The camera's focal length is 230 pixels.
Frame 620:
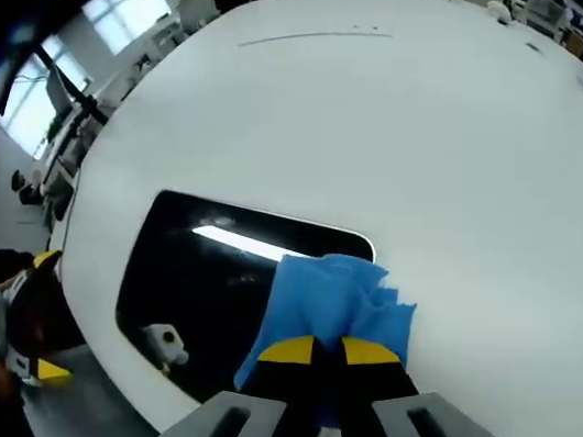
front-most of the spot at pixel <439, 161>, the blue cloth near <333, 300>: the blue cloth near <333, 300>
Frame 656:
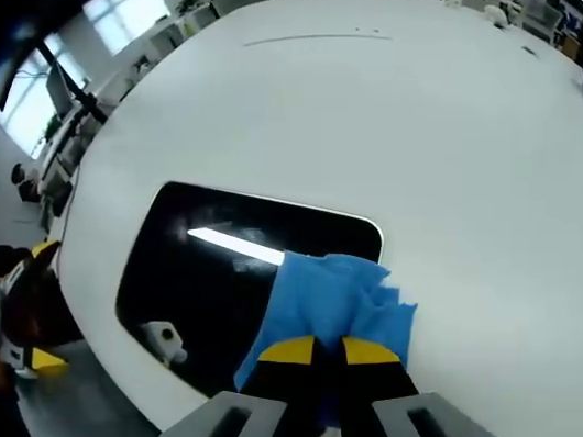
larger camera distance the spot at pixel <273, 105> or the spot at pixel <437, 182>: the spot at pixel <273, 105>
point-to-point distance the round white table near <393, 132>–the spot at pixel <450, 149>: 5 centimeters
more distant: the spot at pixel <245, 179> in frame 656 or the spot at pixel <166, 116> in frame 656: the spot at pixel <166, 116> in frame 656
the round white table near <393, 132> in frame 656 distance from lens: 18 centimeters
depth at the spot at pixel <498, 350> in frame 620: 9 centimeters
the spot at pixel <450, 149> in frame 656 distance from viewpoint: 16 centimeters
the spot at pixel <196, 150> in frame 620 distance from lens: 24 centimeters
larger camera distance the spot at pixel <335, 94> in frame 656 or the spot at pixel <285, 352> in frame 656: the spot at pixel <335, 94> in frame 656
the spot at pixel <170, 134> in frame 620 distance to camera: 28 centimeters
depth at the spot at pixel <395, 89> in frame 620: 20 centimeters
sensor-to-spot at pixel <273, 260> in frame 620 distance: 16 centimeters
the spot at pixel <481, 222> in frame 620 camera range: 13 centimeters
